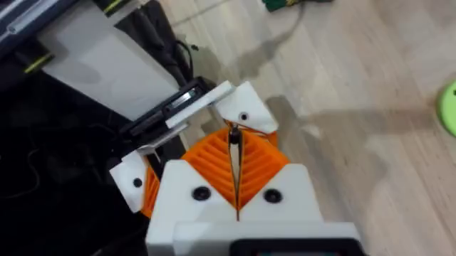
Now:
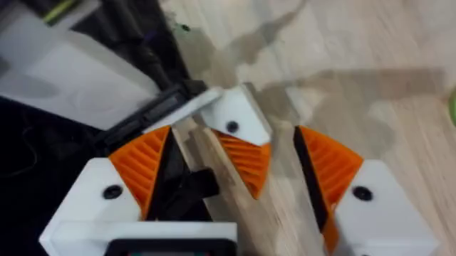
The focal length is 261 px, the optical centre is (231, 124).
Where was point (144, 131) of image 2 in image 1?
[168, 123]
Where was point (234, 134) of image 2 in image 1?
[245, 123]
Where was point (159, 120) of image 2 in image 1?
[181, 111]
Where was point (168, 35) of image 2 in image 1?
[178, 53]
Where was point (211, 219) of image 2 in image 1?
hidden
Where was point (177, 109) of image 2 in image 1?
[196, 100]
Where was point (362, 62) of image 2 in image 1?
[353, 73]
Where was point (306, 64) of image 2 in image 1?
[304, 76]
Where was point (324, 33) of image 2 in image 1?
[318, 48]
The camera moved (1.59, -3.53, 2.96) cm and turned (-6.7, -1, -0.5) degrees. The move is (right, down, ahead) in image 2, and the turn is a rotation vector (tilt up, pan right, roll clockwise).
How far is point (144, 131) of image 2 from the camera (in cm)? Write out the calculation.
In image 1: (168, 123)
Lens distortion: small
Corrected for the turn = (168, 123) rotated by (6.7, 1, 0.5) degrees = (173, 92)
Parallax in y = 92 - 131 = -39 px
Pixels from centre = 92 - 124 = -32 px
Depth = (focal length * move down - pixels from centre * move ahead) / parallax = (261 * (-3.53) - (-32) * 2.96) / (-39) = (-921.33 - (-94.72)) / (-39) = -826.61 / (-39) = 21.2 cm
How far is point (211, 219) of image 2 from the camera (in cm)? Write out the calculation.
In image 1: hidden, so can't triangulate
Estimated depth: about 44.7 cm
